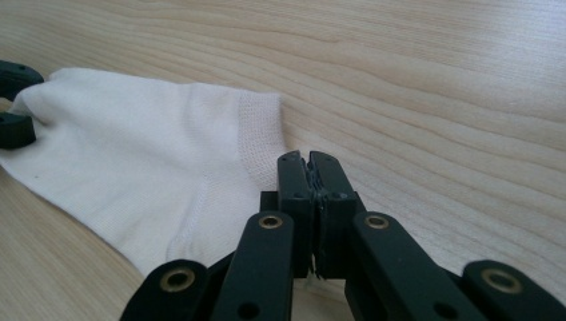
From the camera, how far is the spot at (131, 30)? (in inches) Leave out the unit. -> 8.4
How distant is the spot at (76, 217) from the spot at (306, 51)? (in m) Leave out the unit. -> 0.143
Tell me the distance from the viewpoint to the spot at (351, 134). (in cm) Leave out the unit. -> 13.0
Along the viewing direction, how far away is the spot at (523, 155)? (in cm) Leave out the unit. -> 10.9
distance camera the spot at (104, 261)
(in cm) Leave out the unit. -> 12.7
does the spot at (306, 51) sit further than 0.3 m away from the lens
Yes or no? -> No.
